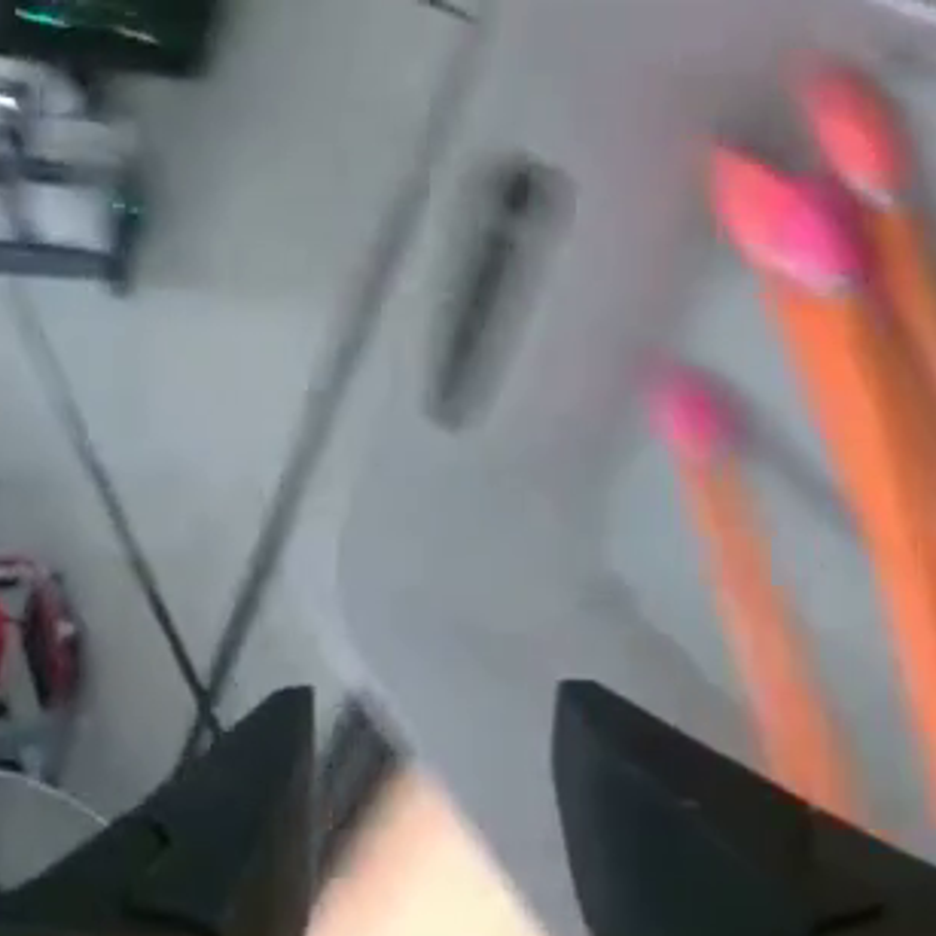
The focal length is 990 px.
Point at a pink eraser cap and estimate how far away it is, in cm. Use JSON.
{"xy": [693, 422], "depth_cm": 21.2}
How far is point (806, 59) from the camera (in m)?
0.161
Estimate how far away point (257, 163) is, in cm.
207.5
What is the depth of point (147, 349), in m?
2.624
